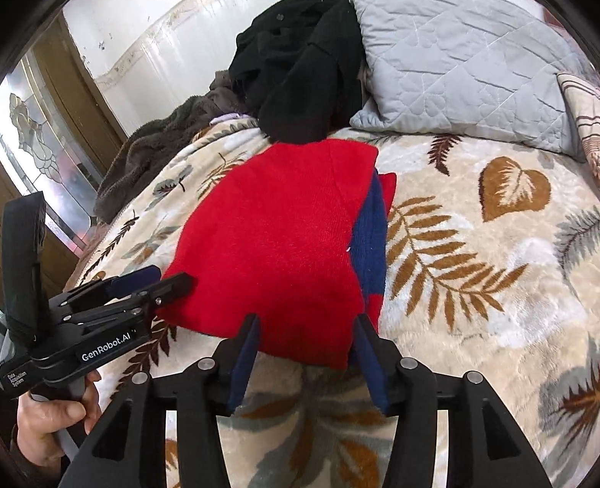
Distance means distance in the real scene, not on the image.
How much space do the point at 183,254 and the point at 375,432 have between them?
0.21m

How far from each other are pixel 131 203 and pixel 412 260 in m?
0.63

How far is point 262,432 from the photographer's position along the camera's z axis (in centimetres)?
13.1

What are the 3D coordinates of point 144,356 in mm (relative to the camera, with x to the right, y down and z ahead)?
(-177, 124, 200)

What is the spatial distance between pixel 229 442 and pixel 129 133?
49.81 inches

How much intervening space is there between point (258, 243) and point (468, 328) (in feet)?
0.58

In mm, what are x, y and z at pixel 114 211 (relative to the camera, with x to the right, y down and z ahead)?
(-530, -101, 516)

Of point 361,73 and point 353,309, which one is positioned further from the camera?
point 361,73

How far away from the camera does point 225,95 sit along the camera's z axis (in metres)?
0.51

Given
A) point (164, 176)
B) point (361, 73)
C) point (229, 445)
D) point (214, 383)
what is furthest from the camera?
point (164, 176)

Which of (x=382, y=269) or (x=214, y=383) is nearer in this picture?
(x=214, y=383)

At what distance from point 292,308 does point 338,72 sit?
359 mm

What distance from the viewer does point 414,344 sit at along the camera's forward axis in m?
0.15

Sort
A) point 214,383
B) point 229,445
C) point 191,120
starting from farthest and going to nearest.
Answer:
point 191,120, point 229,445, point 214,383

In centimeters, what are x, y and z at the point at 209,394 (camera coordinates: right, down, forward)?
(-3.1, 5.0, 6.3)

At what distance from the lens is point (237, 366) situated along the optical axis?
2.99 inches

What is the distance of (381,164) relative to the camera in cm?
29.4

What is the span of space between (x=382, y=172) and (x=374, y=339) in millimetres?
244

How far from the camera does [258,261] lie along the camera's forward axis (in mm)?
168

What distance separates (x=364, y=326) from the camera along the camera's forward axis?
0.10 meters

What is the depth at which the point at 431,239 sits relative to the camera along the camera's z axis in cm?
20.2

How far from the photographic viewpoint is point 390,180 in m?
0.24
